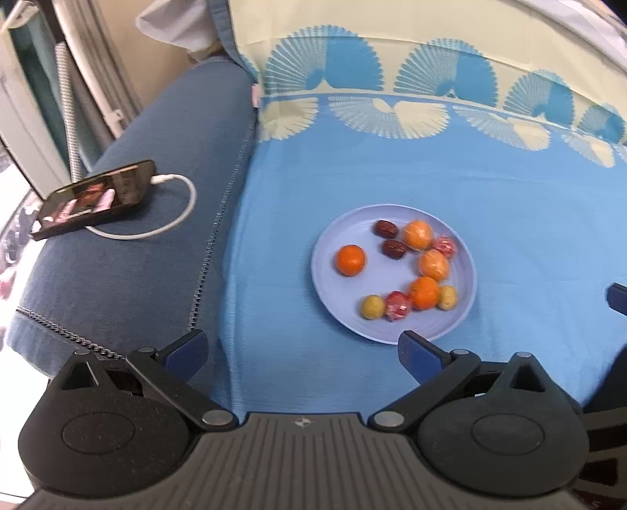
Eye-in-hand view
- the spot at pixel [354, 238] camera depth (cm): 37.2
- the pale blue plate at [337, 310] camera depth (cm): 31.0
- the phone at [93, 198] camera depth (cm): 23.3
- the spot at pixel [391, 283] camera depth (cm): 33.2
